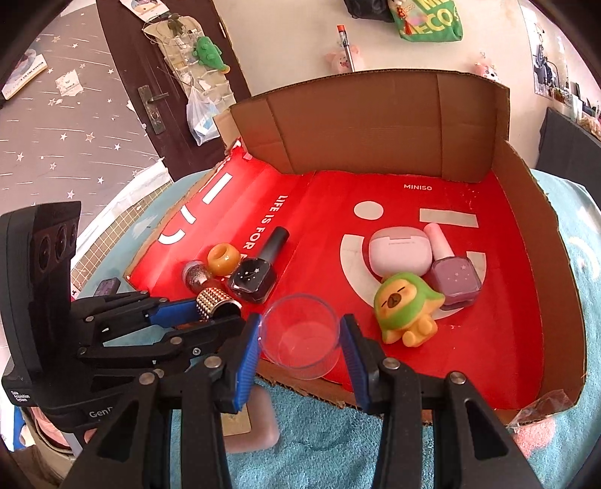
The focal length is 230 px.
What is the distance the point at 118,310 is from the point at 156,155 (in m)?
0.900

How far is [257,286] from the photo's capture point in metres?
0.182

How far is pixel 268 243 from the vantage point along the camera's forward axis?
21.2 cm

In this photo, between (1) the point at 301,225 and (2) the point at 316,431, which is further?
(1) the point at 301,225

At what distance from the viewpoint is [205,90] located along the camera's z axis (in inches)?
33.95

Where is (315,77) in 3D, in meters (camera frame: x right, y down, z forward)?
(0.079, -1.041, 0.998)

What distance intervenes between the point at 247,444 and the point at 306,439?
0.037 meters

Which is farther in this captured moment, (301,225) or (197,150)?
(197,150)

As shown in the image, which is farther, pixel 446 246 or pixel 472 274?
pixel 446 246

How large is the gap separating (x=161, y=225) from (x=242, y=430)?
0.224 meters

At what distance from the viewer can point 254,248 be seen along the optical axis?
24.6 centimetres

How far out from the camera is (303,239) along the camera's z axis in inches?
9.05

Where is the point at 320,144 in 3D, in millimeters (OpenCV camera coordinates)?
(26, -155, 277)

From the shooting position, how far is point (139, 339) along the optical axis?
207 mm

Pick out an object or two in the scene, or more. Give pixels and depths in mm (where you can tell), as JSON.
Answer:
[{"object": "tray", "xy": [375, 124], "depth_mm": 225}, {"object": "pink earbud case", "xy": [400, 249], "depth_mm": 162}, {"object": "clear plastic cup", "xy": [298, 337]}, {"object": "pinkish compact", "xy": [252, 424], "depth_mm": 114}, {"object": "purple nail polish bottle", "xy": [452, 272], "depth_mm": 138}]

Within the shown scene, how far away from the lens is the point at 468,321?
0.129 m

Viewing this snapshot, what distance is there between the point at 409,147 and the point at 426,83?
0.279 ft

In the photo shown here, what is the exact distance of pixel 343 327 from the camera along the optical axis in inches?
4.41
